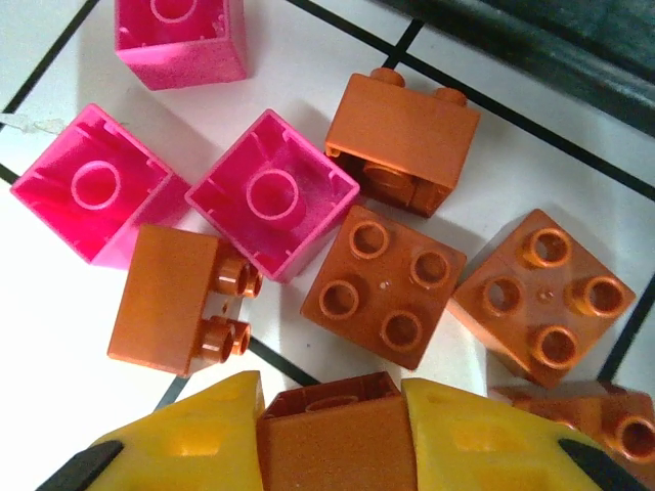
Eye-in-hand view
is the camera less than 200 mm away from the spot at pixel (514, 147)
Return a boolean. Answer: true
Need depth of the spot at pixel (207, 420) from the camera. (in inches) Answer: 2.8 in
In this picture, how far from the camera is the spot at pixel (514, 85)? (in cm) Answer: 12.4 cm
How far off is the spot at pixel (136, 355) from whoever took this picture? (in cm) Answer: 8.8 cm
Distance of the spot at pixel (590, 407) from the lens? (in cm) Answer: 9.3 cm
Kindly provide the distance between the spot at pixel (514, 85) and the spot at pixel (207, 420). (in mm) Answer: 125 mm
